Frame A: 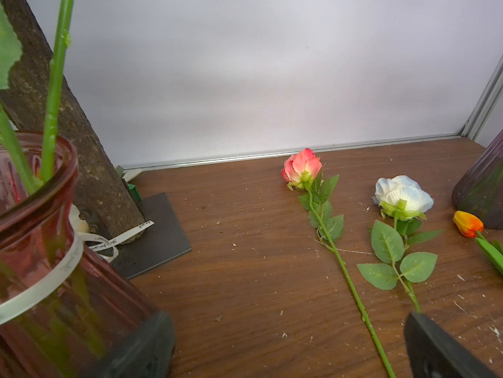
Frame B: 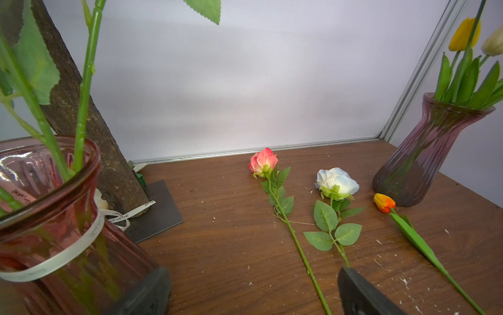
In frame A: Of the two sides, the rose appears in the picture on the right.
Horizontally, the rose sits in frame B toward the right.
